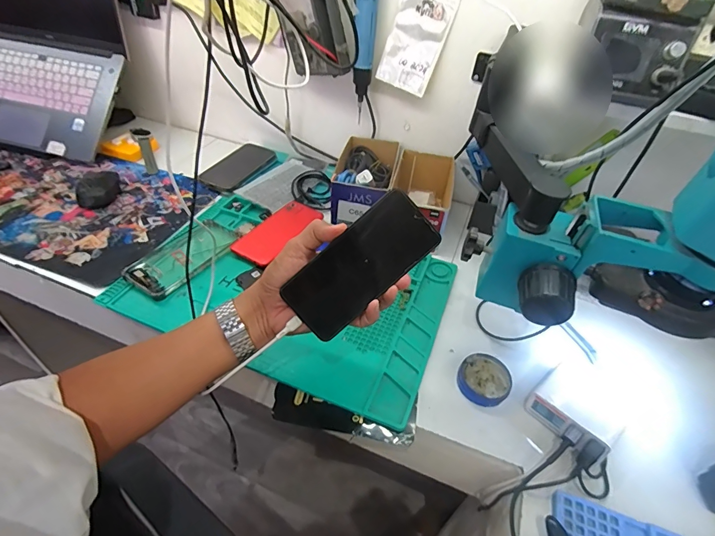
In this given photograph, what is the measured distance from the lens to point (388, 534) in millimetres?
996

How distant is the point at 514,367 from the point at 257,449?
0.891 meters

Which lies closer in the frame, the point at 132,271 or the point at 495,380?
the point at 495,380

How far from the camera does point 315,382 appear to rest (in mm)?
470

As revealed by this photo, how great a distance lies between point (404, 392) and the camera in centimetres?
46.0

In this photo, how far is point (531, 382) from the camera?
1.593 ft

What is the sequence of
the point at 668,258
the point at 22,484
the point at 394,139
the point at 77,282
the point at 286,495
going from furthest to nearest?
the point at 286,495, the point at 394,139, the point at 77,282, the point at 668,258, the point at 22,484

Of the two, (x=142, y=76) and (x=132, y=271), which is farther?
(x=142, y=76)

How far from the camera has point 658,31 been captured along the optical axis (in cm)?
37.7

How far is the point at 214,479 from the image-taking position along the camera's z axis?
1066 millimetres

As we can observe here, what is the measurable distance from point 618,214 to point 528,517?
12.24 inches

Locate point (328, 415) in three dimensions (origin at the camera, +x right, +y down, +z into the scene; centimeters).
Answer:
(-3.3, 16.9, 44.5)

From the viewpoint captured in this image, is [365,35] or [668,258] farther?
[365,35]

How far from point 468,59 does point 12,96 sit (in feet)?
2.899

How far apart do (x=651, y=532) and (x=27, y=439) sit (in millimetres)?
527

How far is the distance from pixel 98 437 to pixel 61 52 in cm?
82.5

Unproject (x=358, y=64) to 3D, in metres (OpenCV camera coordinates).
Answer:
(0.002, -0.333, 0.636)

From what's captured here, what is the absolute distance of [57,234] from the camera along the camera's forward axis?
622 mm

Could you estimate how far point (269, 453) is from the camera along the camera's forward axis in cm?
112.6

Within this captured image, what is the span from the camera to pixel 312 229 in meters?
0.393

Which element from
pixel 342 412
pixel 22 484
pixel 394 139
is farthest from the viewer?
pixel 394 139

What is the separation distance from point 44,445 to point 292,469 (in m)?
0.945

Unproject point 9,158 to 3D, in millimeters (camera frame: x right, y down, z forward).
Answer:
(-683, -215, 765)
